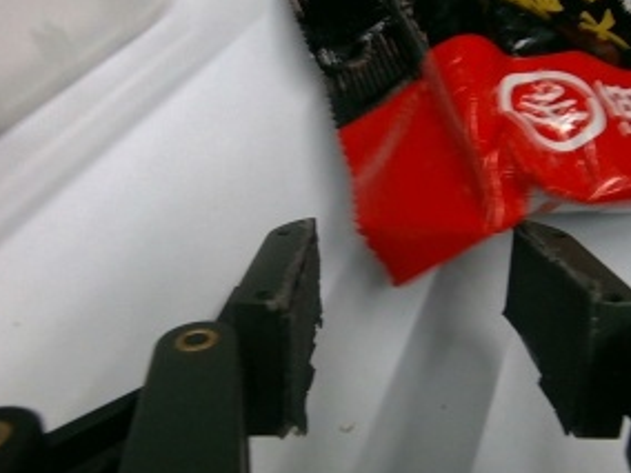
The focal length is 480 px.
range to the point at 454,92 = 9.6 centimeters
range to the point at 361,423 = 10.4 centimeters
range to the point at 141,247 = 12.8 centimeters
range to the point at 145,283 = 12.2 centimeters
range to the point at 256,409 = 7.2 centimeters
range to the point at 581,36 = 12.5 centimeters
